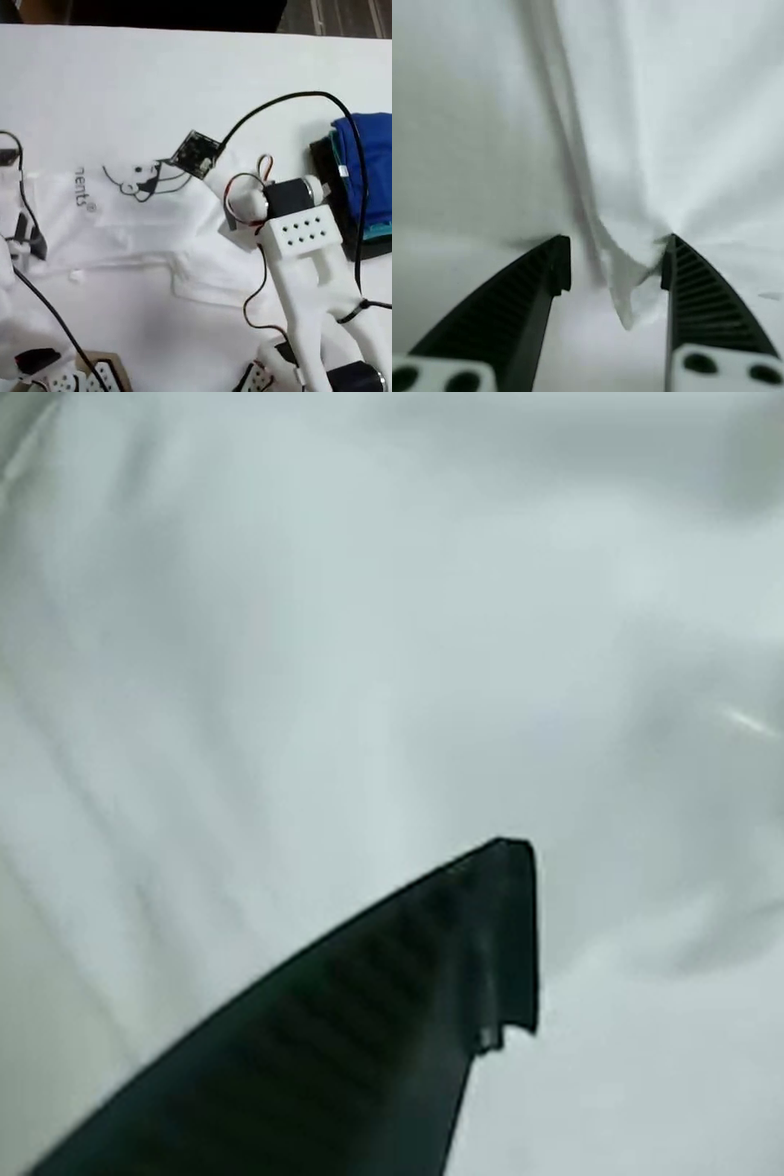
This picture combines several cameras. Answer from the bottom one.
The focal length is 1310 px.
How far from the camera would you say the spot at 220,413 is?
0.19 m
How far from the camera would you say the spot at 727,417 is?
0.19 m
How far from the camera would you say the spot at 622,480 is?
0.19 m
